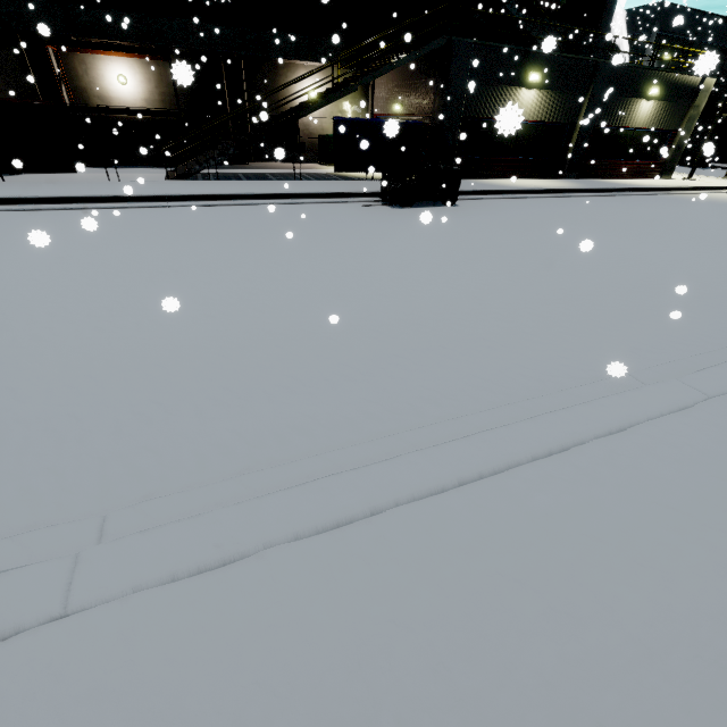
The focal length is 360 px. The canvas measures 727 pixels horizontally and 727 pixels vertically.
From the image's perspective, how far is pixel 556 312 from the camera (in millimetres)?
5500

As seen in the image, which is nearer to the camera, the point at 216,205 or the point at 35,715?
the point at 35,715

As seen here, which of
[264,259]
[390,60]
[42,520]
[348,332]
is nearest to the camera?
[42,520]

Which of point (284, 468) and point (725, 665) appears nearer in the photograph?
point (725, 665)

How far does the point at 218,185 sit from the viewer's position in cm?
1244

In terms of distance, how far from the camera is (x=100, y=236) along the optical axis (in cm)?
776

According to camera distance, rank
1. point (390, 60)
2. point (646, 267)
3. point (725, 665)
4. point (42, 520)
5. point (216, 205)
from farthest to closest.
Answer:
point (390, 60) → point (216, 205) → point (646, 267) → point (42, 520) → point (725, 665)

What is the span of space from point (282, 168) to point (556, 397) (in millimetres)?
19360

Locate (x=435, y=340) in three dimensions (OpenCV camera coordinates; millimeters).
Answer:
(924, -298, 4656)

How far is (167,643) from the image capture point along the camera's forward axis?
165 centimetres

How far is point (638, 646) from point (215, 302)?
5443mm

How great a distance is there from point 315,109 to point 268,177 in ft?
10.9

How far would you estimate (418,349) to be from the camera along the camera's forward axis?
442 cm

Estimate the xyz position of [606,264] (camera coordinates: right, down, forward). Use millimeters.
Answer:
(5181, -2123, 7766)

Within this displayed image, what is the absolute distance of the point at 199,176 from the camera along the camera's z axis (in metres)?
15.1

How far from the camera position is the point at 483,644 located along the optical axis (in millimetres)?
1698

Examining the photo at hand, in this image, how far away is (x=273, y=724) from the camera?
1.44 m

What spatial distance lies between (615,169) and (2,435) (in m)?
27.4

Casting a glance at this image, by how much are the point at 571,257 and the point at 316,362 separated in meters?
6.92

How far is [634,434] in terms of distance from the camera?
9.64 feet

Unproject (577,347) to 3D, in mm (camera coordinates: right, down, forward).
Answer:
(2741, -211, 4652)

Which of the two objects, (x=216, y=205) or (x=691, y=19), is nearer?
(x=216, y=205)

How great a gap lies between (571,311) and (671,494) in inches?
145
